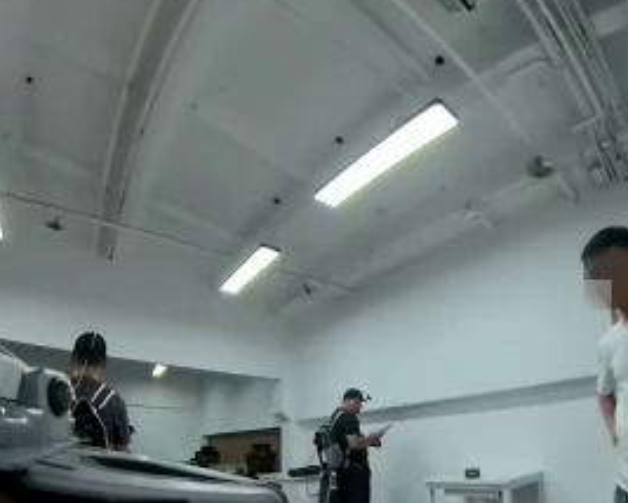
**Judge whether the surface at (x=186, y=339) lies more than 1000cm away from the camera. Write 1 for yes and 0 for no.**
0

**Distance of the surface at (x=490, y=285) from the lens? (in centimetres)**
298cm

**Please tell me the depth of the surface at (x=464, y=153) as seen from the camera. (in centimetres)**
286cm

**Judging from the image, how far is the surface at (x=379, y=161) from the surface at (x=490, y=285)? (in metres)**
1.53m

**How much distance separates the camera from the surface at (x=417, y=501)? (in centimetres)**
294cm

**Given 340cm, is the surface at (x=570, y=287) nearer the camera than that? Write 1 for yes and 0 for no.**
1

